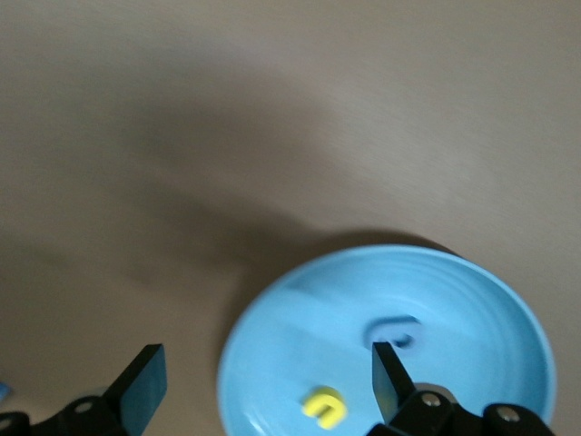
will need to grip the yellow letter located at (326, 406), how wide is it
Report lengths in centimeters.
2.6 centimeters
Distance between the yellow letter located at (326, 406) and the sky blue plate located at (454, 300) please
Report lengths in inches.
4.3 inches
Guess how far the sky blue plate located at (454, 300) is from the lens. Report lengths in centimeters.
20.8 centimeters
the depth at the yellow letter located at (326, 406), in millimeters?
232 millimeters
